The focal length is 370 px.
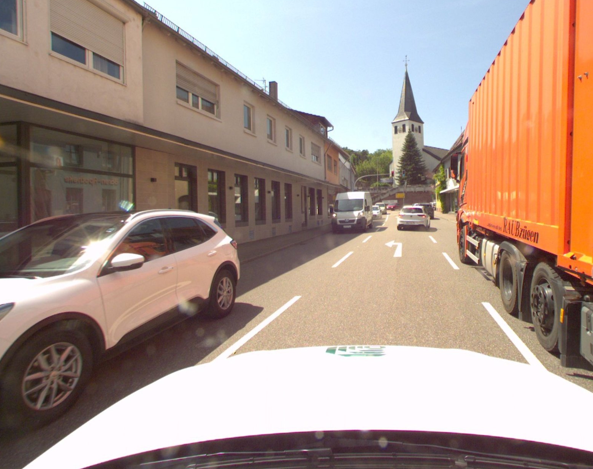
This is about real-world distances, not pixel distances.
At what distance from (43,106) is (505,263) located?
26.6 feet

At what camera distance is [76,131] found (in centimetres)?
870

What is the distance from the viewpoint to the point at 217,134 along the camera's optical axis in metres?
14.2

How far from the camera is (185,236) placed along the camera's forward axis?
5.09 metres

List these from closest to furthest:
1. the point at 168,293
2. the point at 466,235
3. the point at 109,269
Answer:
1. the point at 109,269
2. the point at 168,293
3. the point at 466,235

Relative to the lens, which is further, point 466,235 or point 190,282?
point 466,235

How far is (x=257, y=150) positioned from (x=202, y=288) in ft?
43.1

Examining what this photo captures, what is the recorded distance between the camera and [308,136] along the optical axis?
24881 mm

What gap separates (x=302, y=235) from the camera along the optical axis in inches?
778

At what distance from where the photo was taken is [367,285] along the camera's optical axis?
7093 millimetres

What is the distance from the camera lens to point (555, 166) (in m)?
2.59

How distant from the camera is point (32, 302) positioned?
3340mm

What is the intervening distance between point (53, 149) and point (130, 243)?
7677 millimetres

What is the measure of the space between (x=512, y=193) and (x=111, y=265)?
191 inches

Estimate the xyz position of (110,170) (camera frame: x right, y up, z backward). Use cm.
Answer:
(-454, 162, -993)

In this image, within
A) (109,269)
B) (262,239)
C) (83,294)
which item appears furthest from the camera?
(262,239)

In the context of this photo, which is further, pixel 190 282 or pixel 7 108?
pixel 7 108

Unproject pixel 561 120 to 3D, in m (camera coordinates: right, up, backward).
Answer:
(2.01, 0.85, -2.48)

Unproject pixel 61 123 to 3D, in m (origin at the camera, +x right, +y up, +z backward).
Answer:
(-4.58, 2.20, -7.96)

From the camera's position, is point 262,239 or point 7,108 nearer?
point 7,108

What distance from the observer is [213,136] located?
45.6 ft

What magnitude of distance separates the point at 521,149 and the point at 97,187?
34.4ft

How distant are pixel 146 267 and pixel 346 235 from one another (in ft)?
52.3
